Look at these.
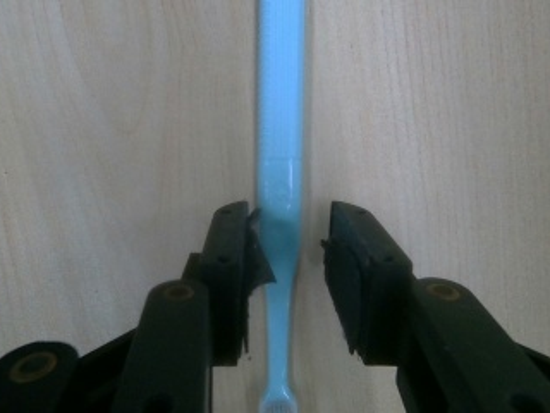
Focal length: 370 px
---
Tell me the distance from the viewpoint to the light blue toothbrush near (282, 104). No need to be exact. Approx. 11 centimeters
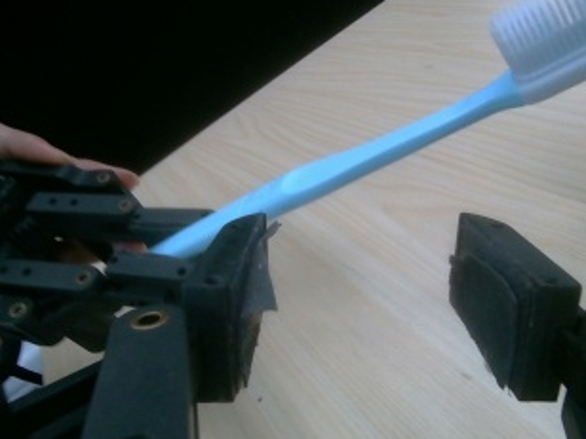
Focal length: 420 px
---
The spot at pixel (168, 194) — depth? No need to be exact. Approx. 42 centimeters
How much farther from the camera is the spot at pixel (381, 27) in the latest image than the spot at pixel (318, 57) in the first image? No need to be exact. 36 centimeters
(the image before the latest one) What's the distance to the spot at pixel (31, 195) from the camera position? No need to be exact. Approx. 12 centimeters
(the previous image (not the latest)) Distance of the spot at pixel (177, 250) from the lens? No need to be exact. Approx. 12 centimeters
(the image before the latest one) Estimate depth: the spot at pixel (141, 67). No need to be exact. Approx. 11 centimeters
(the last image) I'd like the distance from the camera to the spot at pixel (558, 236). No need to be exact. Approx. 20 centimeters
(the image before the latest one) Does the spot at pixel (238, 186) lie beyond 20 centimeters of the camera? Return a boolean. False
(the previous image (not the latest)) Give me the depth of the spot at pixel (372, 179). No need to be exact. Approx. 12 centimeters
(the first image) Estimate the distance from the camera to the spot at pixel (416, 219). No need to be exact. Approx. 12 centimeters
